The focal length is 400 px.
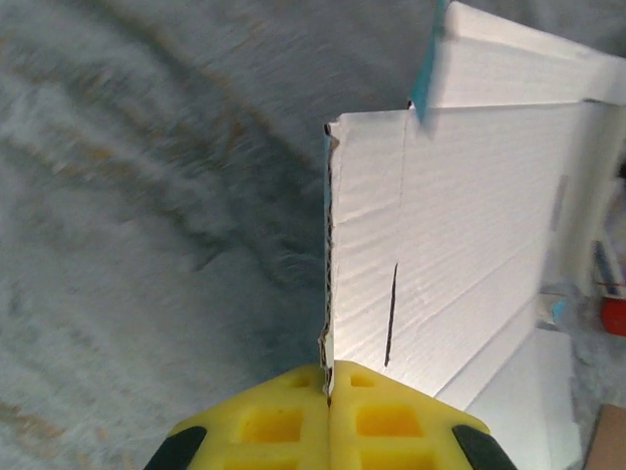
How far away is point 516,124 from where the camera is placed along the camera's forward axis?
0.169 m

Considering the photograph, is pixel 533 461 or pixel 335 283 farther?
pixel 533 461

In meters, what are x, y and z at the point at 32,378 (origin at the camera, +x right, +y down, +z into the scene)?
(-0.087, 0.044, 0.122)

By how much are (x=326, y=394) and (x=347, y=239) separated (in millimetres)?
35

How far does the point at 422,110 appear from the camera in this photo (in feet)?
0.375

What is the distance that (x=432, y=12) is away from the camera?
222 millimetres

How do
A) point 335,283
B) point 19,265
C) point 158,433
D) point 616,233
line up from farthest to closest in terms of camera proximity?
point 616,233 → point 158,433 → point 19,265 → point 335,283

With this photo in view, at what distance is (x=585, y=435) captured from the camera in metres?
0.333

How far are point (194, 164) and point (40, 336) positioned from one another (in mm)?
76

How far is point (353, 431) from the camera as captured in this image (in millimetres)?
62

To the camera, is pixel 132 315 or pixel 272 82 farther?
pixel 272 82

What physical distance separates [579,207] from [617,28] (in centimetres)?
21.6

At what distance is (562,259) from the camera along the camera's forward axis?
0.974ft

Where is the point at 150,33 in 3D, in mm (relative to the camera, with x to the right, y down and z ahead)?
(-58, -71, 140)

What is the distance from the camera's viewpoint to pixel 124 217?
5.36 inches

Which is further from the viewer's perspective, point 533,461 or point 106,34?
point 533,461

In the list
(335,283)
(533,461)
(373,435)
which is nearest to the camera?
(373,435)

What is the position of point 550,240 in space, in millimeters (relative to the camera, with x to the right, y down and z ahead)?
(166, 4, 270)

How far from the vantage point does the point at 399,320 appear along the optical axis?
134mm

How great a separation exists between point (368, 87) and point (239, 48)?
6.8 cm

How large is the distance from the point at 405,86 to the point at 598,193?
0.552 feet

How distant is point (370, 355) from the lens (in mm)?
120

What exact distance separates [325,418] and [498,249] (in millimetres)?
165
